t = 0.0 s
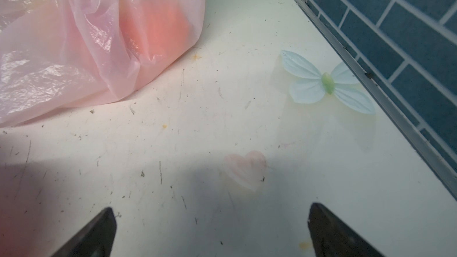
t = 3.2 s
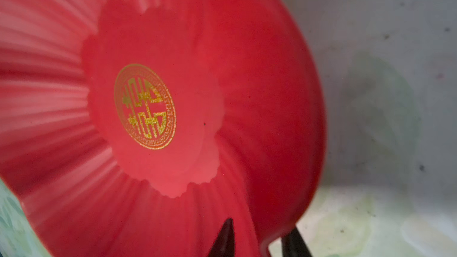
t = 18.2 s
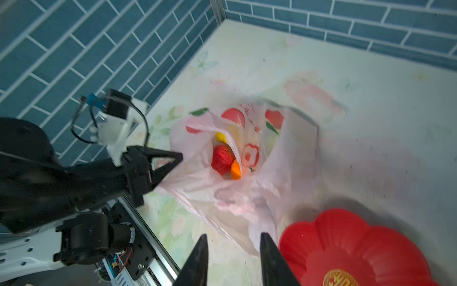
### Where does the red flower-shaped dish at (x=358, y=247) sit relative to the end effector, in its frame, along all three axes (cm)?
right by 23.6 cm, then down by 19.7 cm, then forward by 12.3 cm

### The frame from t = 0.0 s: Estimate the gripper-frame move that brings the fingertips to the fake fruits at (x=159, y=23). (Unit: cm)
left by 4.7 cm, then up by 6.5 cm, then forward by 14.5 cm

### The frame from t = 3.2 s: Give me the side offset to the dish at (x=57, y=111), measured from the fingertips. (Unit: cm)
left by 16.1 cm

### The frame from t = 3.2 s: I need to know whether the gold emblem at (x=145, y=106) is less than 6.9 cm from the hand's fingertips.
no

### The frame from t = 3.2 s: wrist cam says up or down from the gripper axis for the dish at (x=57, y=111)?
up

